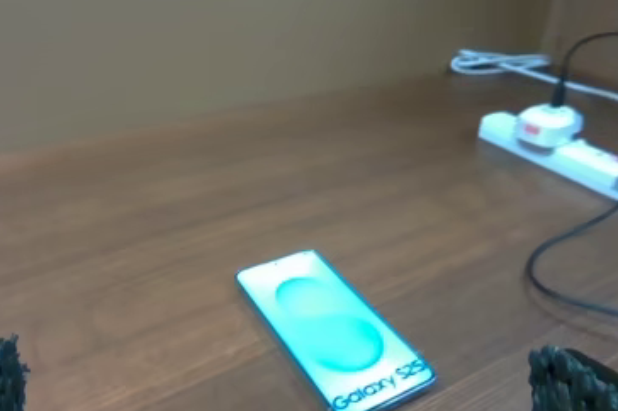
Q1. Side offset from my fingertips to the phone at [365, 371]?
A1. 46 millimetres to the right.

Q2. Approach-axis distance from fingertips to the phone, please.
A2. Approximately 173 millimetres.

